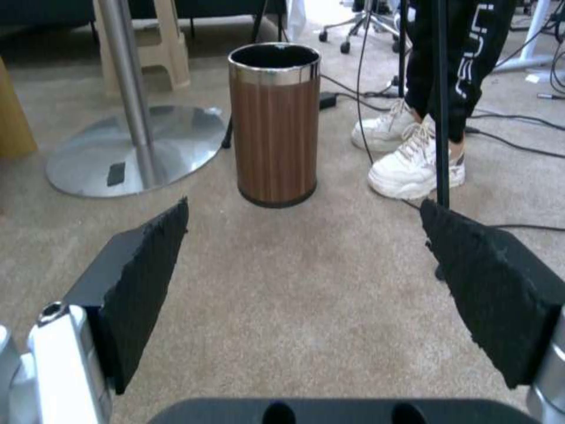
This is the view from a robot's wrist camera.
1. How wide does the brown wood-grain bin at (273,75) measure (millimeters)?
207mm.
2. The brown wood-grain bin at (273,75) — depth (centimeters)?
60.4cm.
